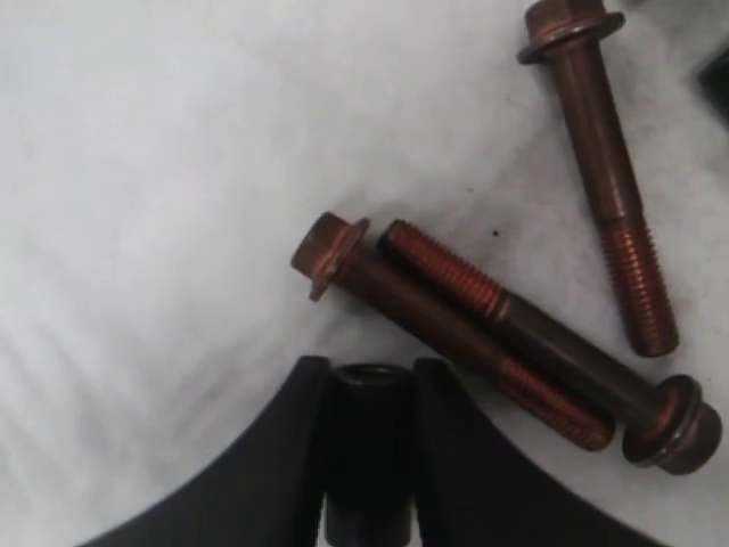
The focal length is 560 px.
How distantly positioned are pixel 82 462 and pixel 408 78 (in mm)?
111

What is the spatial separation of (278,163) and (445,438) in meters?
0.07

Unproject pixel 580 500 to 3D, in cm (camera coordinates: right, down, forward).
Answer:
(2.6, 3.1, 6.9)

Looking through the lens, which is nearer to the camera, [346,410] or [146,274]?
[346,410]

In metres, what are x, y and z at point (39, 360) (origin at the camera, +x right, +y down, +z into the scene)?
(-0.073, 0.025, 0.127)

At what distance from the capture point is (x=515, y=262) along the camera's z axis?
118 mm

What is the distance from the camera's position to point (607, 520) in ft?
0.21

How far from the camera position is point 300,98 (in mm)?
122

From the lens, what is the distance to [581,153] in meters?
0.11

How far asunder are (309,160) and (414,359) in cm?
4.9

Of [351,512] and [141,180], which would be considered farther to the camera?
[141,180]

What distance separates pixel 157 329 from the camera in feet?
0.41

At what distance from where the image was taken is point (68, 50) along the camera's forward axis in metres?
0.13

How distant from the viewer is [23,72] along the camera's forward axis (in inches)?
4.99

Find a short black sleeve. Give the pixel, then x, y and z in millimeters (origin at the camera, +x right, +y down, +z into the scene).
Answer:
(365,456), at (0, 38, 103)

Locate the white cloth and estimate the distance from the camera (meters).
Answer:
(137,172), 0.125 meters

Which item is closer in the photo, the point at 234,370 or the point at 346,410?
the point at 346,410

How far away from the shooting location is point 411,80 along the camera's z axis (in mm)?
120

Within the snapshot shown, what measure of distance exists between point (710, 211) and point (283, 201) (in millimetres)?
88
